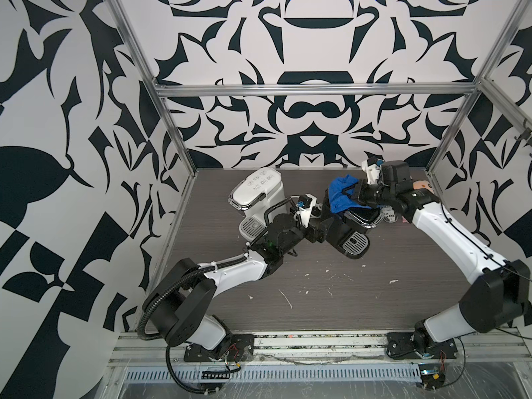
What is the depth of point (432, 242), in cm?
55.3
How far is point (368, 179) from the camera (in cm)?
73.0
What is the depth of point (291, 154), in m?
1.20
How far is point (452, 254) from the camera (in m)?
0.51
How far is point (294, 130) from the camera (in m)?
1.10
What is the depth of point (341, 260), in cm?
92.8
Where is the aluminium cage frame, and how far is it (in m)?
(476, 88), 0.920 m
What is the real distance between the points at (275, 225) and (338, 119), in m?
0.62
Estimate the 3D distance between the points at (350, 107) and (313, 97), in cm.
15.8
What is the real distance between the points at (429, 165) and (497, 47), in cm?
54.1
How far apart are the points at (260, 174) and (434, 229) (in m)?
0.57
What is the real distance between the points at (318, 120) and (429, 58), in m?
0.45
